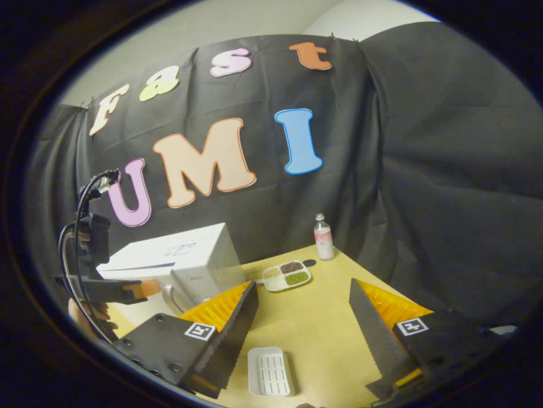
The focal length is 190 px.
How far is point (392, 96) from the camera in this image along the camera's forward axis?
1.734ft

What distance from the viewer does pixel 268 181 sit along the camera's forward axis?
0.688 meters

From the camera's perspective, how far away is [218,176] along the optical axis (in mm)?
650

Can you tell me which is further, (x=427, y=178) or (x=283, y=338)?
(x=427, y=178)

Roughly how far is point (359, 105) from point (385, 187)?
0.463 m

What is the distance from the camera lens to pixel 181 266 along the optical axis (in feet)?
0.954

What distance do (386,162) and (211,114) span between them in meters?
0.782

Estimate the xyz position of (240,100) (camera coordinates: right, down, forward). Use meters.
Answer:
(-0.137, -0.453, 0.595)

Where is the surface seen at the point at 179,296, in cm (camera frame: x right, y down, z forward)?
(-19.0, 19.9, 28.0)

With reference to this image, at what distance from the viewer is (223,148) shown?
62.8 centimetres

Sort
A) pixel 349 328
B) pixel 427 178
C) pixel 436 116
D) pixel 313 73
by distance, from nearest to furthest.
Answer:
1. pixel 349 328
2. pixel 436 116
3. pixel 427 178
4. pixel 313 73

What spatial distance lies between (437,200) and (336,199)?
43.6cm

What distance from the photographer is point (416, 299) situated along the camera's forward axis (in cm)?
64.3

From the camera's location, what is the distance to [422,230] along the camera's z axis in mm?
586

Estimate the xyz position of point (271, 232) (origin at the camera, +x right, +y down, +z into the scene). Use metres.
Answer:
(0.000, 0.131, 0.733)

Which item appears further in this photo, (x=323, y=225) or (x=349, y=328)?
(x=323, y=225)

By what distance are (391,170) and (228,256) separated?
764mm

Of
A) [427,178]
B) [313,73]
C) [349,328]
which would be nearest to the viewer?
[349,328]

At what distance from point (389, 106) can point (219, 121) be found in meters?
0.720

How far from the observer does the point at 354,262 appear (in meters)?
0.551

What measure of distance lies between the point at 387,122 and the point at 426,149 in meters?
0.242

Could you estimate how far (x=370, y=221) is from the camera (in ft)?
2.690

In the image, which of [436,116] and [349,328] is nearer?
[349,328]
